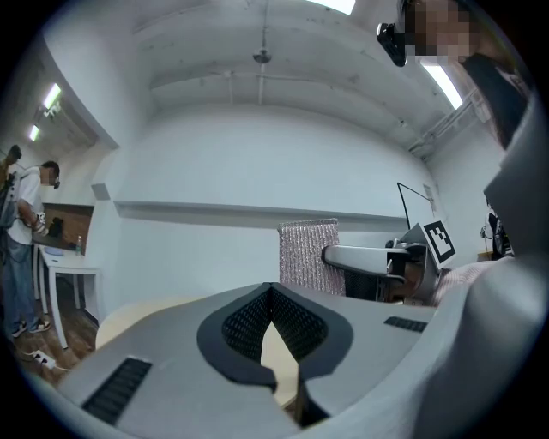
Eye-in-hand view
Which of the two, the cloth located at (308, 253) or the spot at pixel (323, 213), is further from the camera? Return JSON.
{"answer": "spot at pixel (323, 213)"}
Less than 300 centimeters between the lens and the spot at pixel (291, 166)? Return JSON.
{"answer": true}
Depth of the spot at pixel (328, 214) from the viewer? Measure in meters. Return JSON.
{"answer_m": 1.201}
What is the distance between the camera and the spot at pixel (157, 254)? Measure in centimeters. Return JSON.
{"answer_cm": 97.1}
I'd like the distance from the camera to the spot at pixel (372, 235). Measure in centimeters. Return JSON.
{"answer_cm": 126.8}
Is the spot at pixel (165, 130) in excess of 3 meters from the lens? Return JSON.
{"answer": false}
